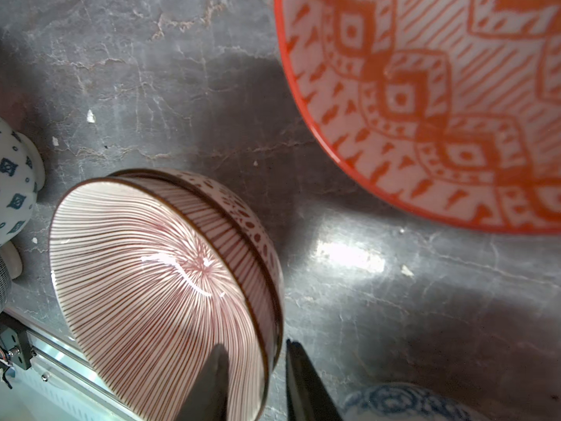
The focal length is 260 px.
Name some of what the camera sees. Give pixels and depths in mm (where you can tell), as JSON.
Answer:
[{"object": "brown-lattice bowl", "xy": [240, 211]}, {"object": "pink-striped bowl", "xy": [150, 288], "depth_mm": 146}]

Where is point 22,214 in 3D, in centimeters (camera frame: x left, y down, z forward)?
(19.0, 0.3, 17.3)

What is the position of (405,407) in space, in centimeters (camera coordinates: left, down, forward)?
(-5.3, 7.9, 11.9)

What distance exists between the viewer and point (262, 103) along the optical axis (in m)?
0.14

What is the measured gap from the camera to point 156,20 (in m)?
0.14

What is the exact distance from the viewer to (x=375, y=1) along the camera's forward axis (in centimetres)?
9.8

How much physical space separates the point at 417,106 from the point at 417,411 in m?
0.12

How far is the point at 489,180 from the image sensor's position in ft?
0.28

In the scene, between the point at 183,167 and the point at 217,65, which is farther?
the point at 183,167

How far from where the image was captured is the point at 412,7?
0.10 metres

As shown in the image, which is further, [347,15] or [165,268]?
[165,268]

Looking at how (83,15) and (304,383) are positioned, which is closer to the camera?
(304,383)

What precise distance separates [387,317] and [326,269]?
41 millimetres

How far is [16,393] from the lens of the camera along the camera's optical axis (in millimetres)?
375

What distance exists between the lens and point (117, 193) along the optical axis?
0.11 m

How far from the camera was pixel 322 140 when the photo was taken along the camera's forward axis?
78 millimetres

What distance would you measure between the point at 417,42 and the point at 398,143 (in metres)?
0.04

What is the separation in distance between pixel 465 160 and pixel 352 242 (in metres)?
0.07
